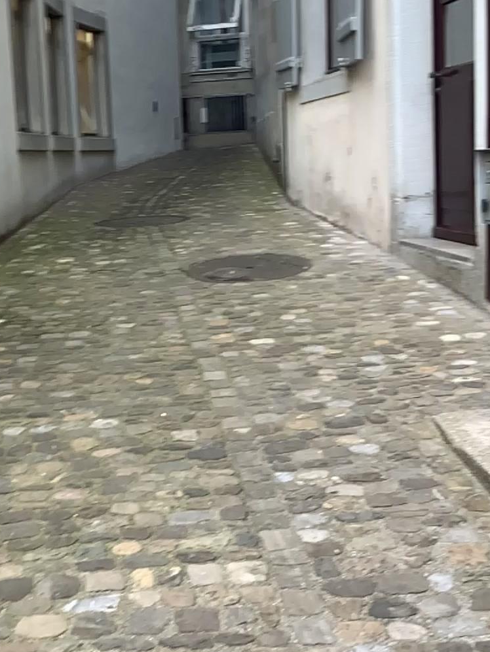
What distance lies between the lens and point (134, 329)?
4821 mm

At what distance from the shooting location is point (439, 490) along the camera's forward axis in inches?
120

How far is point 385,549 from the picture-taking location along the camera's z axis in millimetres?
2744

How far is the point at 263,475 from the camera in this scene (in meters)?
3.19

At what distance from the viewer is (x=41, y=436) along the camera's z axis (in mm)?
3547

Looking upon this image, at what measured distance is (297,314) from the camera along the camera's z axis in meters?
4.93

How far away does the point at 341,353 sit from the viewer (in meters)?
4.30

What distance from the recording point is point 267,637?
2.38 metres

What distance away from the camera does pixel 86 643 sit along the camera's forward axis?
235 cm
